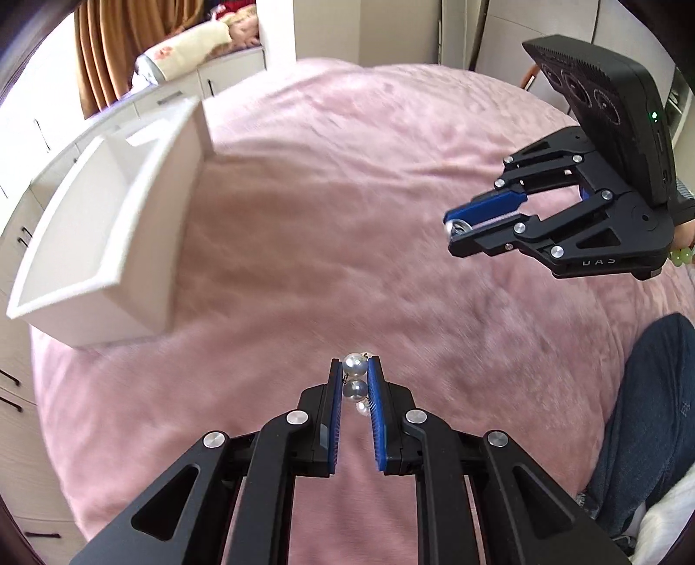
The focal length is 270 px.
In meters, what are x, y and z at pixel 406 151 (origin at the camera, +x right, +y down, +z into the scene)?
(0.084, -0.188, 0.343)

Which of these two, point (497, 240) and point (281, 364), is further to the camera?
point (281, 364)

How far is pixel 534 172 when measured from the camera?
0.467ft

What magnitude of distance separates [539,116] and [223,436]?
1.086 m

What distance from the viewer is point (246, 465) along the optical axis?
6.1cm

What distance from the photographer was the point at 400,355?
0.674 ft

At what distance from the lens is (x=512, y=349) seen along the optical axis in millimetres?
212

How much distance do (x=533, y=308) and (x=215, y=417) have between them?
12.46 inches

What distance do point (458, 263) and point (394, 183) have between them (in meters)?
0.124

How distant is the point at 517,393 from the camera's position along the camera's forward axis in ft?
0.617

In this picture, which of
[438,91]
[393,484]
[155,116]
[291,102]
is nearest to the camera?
[393,484]

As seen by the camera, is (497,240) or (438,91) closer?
(497,240)

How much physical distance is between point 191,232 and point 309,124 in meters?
0.254

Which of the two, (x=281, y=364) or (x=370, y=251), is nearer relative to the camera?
(x=281, y=364)

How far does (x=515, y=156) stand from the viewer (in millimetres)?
162

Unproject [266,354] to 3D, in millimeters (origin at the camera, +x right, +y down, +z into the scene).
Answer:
(-64, 56, 198)

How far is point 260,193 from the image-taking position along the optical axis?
0.946 feet

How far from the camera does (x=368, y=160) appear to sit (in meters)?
0.331

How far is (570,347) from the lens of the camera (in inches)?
8.22

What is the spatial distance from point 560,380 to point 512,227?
0.586 ft

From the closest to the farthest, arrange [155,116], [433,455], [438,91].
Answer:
[433,455], [155,116], [438,91]

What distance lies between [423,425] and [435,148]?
37.7 cm

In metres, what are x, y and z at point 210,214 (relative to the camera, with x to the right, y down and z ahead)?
(-0.157, -0.080, 0.272)
